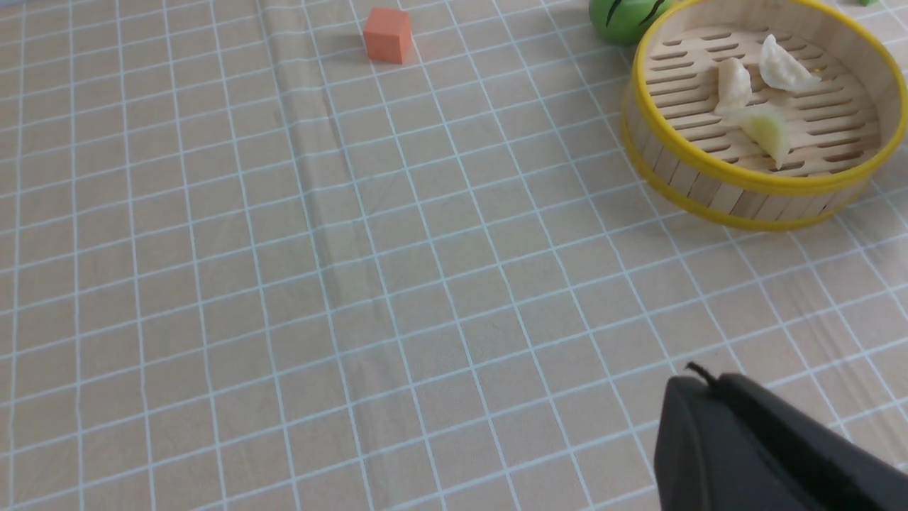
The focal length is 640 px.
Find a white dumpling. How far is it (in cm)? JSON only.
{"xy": [786, 75], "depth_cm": 57.3}
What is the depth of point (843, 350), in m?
0.504
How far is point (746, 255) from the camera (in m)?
0.548
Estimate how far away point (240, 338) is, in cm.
51.0
